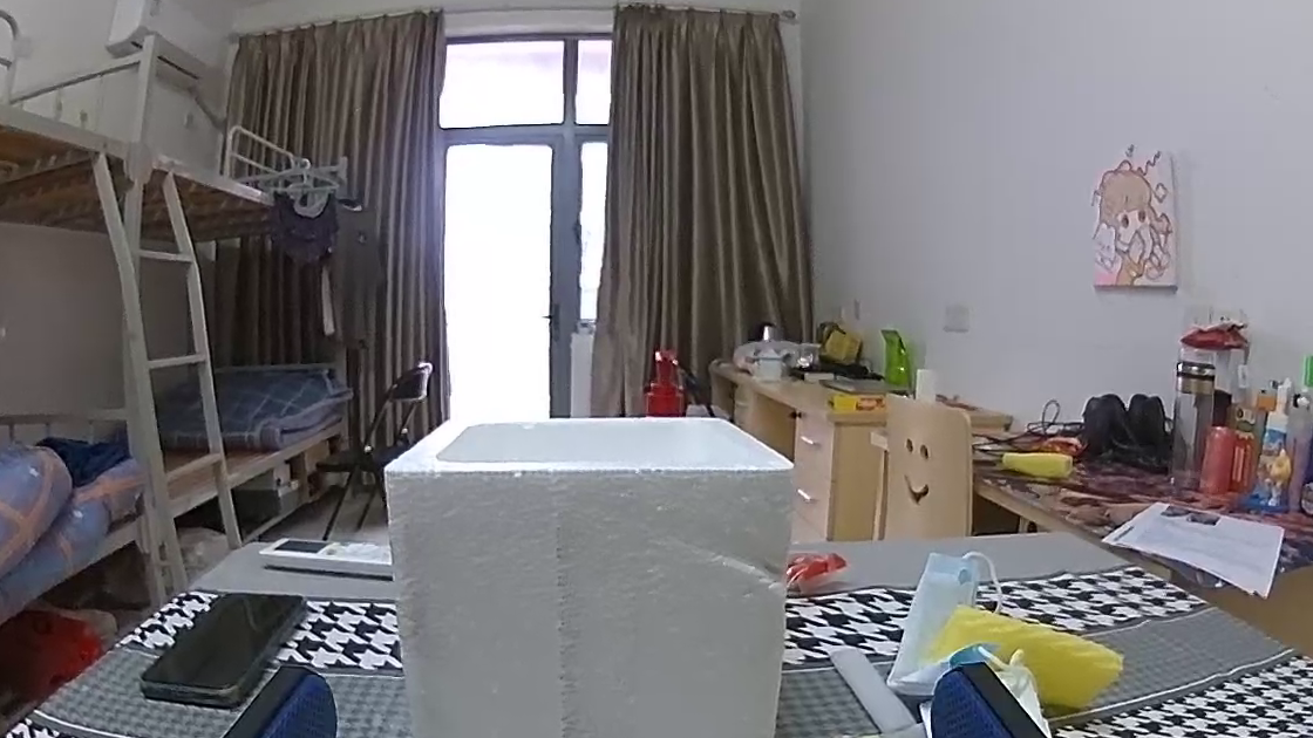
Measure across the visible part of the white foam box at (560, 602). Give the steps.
Physical span ≈ 17.1 cm
Edge pixels: (398, 607), (783, 596)
Span in the image = √((783 - 398)² + (607 - 596)²) = 385 px
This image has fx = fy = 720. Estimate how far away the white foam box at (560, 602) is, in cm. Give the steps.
Depth = focal length · physical span / span in the image = 720 · 17.1 / 385 = 32.0 cm
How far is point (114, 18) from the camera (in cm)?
225.1
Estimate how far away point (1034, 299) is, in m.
1.72
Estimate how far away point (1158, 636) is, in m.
0.46
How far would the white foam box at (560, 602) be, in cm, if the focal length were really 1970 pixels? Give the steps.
Depth = focal length · physical span / span in the image = 1970 · 17.1 / 385 = 87.5 cm
